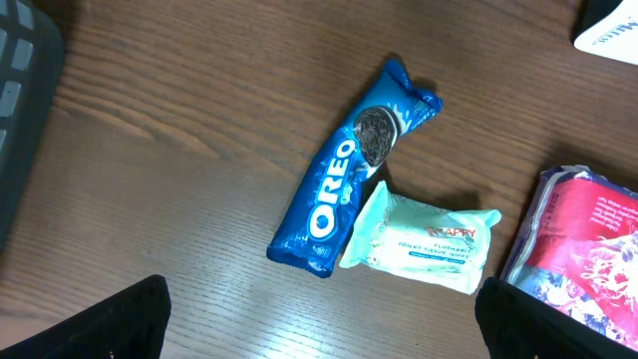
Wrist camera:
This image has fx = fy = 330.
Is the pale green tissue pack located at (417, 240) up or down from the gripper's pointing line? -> down
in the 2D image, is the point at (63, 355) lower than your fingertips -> yes
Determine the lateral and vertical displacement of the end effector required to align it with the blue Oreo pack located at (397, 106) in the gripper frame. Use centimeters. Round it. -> right by 6, up by 1
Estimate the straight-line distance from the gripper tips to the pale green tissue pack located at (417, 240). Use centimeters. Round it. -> 18
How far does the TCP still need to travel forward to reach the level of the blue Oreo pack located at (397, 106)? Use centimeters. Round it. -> 19
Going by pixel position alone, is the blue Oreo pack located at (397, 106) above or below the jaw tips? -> above
